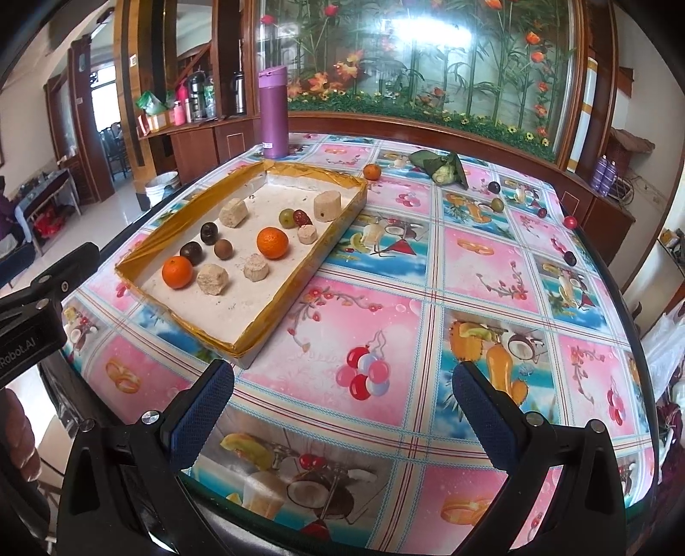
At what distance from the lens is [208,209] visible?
0.32 m

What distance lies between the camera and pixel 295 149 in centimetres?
58.6

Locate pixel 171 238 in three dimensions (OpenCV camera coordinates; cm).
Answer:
(-20.6, -5.7, 27.2)

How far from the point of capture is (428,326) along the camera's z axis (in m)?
0.22

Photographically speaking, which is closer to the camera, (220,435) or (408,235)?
(220,435)

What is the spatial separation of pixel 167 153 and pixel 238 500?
239.4 centimetres

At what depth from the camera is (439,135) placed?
1093 millimetres

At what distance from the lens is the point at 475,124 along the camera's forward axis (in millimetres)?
1039

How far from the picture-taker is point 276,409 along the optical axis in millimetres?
164

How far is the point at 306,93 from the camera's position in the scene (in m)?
1.16

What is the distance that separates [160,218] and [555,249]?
66.2 centimetres

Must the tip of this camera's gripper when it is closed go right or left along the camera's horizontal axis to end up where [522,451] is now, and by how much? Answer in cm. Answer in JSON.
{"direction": "right", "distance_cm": 4.9}

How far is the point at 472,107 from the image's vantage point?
39.63 inches

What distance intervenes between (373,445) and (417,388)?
5.5 centimetres

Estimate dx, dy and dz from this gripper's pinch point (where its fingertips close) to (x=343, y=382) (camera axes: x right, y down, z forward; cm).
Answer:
(0.1, 3.4, 5.4)

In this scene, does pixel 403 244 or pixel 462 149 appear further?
pixel 462 149

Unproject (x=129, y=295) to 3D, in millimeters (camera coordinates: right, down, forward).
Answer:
(-245, 11, 233)

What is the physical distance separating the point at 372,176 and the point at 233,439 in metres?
0.44

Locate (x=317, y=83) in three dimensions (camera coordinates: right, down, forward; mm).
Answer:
(-125, -1076, 1095)

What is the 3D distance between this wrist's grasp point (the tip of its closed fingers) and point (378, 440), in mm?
72

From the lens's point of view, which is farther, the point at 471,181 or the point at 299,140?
the point at 299,140

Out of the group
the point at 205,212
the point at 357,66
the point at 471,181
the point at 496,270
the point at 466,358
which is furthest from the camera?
the point at 357,66

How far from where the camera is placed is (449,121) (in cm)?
106.7

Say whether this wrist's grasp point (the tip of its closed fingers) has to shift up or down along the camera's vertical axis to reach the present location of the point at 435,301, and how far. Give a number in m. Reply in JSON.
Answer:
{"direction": "up", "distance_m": 0.021}

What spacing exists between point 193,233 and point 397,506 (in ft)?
1.18

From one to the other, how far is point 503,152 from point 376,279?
4.226ft

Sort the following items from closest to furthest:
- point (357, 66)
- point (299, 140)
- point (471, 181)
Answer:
point (471, 181) < point (299, 140) < point (357, 66)
